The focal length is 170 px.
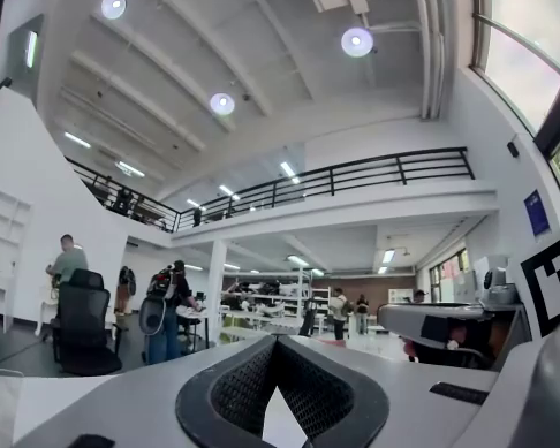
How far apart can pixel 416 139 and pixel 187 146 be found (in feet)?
22.65

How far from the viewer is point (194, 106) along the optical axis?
4619 millimetres

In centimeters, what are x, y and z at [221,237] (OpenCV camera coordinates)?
(-135.1, 30.3, 391.9)

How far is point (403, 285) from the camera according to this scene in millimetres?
6057

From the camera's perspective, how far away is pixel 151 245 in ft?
16.97

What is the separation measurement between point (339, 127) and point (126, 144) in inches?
292.22

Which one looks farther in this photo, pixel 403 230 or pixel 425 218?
pixel 403 230

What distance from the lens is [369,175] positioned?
122.02 inches

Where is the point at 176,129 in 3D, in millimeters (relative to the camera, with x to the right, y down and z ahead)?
(-3349, -3252, 5057)

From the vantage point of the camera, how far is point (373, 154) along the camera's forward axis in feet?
10.78

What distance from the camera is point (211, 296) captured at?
3431 mm

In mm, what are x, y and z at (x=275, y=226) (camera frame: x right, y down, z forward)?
(-75, 41, 3315)

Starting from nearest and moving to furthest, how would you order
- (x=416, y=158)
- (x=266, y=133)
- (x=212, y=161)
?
(x=416, y=158)
(x=266, y=133)
(x=212, y=161)

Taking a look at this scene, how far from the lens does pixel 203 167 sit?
19.362 ft

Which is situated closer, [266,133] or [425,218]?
[425,218]

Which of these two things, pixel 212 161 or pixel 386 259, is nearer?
pixel 386 259

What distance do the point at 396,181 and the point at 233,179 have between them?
591.4cm

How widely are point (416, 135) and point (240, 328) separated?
5760 mm

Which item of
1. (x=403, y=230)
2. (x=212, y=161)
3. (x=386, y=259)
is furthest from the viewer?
(x=212, y=161)

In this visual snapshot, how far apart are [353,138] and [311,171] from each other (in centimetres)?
127.6

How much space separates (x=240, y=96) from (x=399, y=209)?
4.98 metres

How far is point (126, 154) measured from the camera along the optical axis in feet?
18.52

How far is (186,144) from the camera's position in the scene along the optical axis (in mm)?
5807
